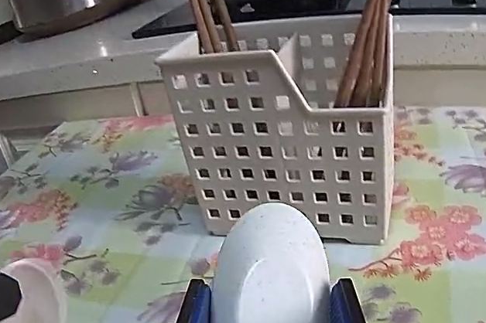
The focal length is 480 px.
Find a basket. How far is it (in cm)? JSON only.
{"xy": [260, 130], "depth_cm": 31.1}
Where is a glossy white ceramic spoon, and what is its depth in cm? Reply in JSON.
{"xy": [273, 287], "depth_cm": 11.4}
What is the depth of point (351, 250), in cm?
33.5
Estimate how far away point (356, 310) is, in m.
0.11
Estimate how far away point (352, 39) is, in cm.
33.4
